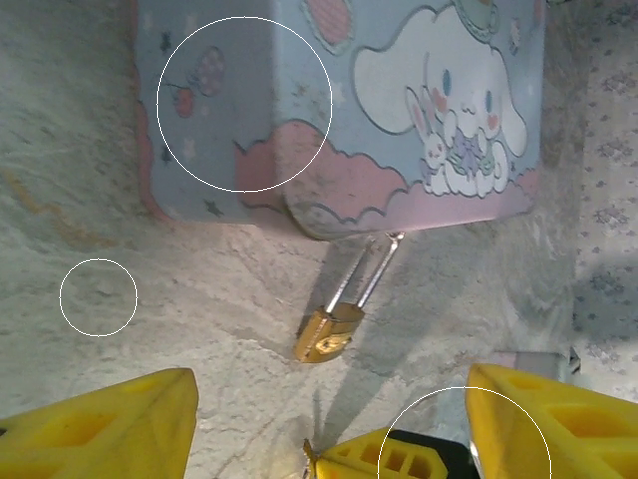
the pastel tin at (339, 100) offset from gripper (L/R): 2mm right.
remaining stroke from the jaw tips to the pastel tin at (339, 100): 24mm.
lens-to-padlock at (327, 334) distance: 171mm.
